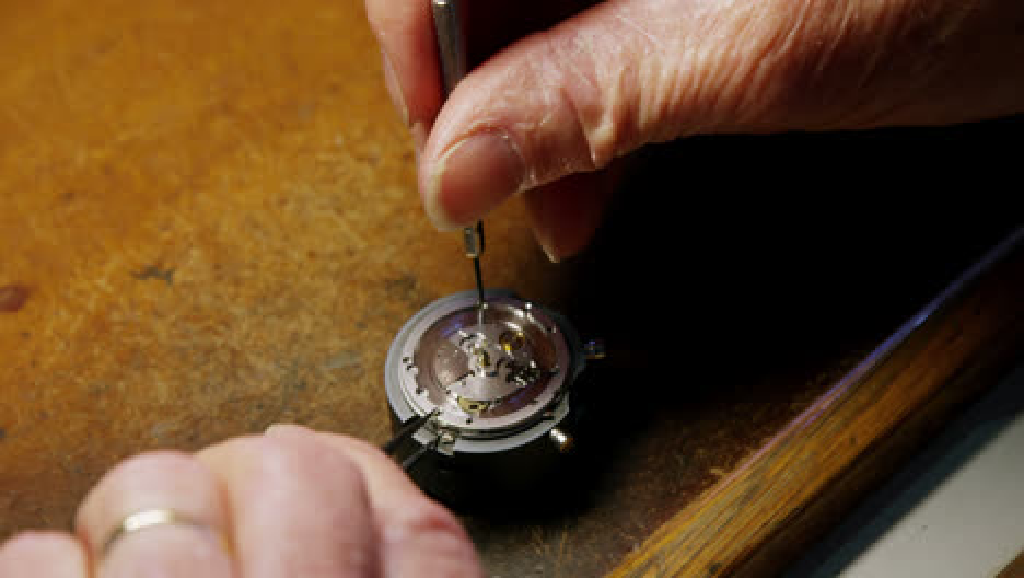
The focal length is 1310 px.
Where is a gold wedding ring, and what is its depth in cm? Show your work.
Pixel: (156, 522)
Edge pixels: (110, 533), (219, 533)
Span in the image = 219 - 110 = 109 px
Actual span: about 1.9 cm
Depth = focal length * actual span / span in the image = 1310 * 1.9 / 109 = 22.8 cm
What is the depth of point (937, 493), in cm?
33.9
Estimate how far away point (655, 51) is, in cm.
31.6
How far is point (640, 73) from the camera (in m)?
0.32
